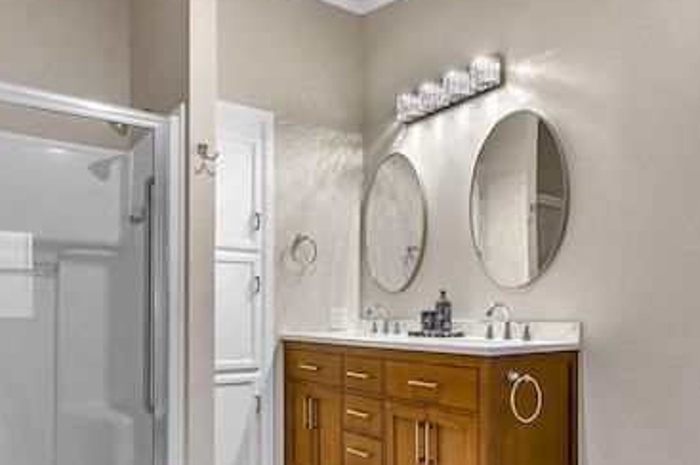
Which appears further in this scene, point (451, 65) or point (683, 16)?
point (451, 65)

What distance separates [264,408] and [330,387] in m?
0.52

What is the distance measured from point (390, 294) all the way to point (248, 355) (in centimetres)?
84

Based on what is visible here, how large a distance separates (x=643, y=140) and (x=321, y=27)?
203 centimetres

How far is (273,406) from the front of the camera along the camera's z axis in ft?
11.4

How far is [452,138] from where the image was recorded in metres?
3.34

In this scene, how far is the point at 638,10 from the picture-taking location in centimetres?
255

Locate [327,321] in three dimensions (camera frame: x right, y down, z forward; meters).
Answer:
(-0.13, 0.51, 3.70)

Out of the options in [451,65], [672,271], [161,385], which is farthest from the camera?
[451,65]

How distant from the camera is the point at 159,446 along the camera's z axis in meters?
2.80

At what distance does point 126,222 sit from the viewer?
2843 millimetres

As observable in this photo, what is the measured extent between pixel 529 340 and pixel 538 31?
135cm

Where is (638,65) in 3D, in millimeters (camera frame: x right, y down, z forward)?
(1103, -633, 2528)

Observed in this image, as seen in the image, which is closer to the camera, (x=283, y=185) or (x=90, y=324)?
(x=90, y=324)

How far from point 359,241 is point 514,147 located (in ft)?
3.90

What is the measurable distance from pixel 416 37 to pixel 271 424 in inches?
87.1

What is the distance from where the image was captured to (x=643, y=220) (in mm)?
2451

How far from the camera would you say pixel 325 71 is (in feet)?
12.6

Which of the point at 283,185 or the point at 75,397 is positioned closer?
the point at 75,397

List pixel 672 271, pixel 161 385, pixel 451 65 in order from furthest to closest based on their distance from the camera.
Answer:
pixel 451 65 > pixel 161 385 > pixel 672 271

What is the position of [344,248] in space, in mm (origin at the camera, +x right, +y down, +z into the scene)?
(-30, 100, 3787)

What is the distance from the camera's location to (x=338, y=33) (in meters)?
3.91

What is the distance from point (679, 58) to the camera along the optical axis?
2396mm
